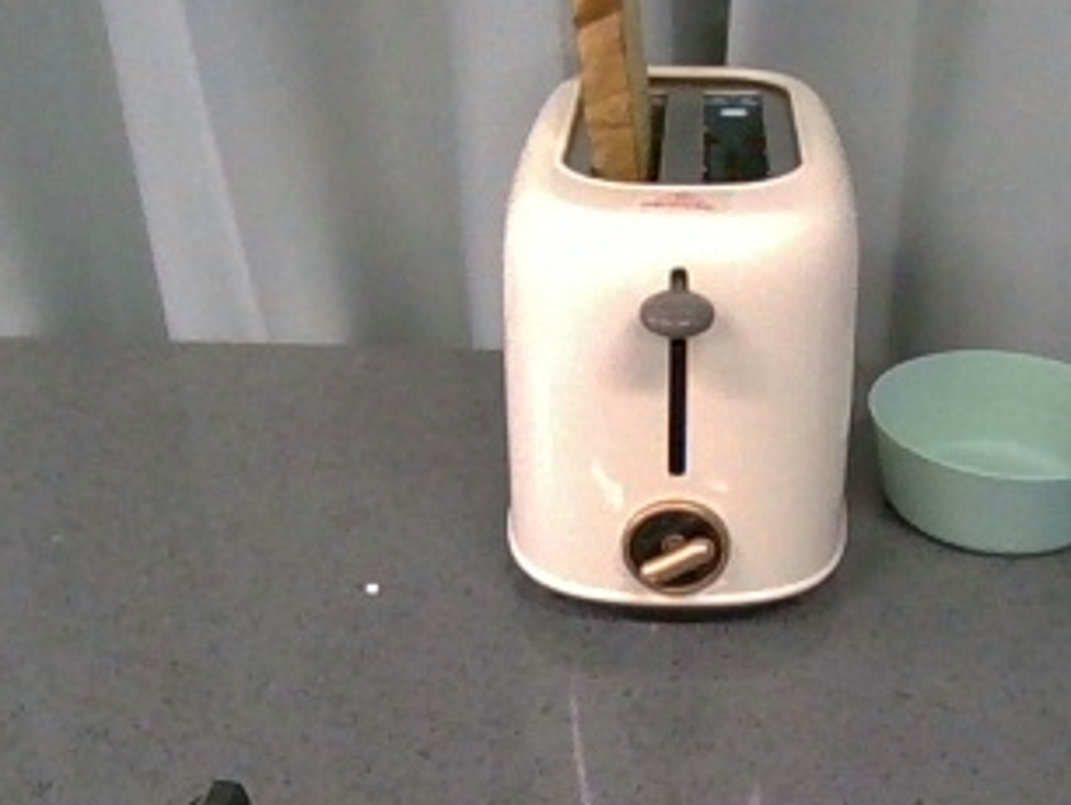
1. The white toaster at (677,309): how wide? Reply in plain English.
12.1 cm wide.
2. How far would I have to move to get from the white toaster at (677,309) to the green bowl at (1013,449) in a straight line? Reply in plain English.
Just about 25.7 cm.
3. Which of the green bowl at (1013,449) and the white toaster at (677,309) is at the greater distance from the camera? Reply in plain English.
The green bowl lies farther out.
